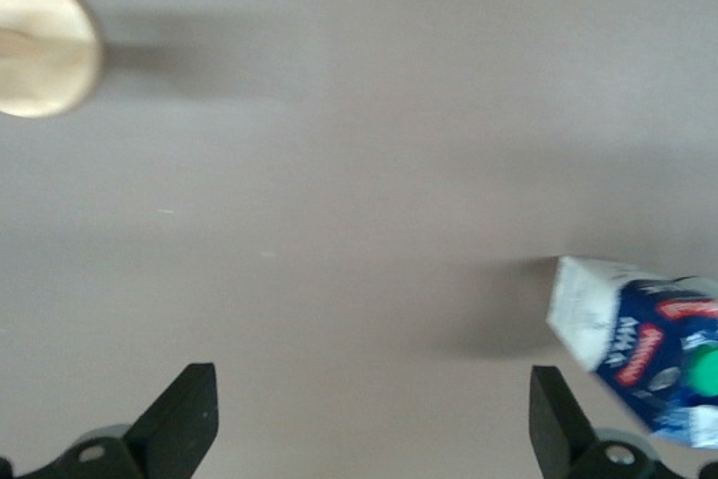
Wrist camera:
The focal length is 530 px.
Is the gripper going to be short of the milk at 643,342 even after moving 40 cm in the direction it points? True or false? False.
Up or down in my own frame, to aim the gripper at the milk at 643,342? Down.
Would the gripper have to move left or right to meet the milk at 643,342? Right.
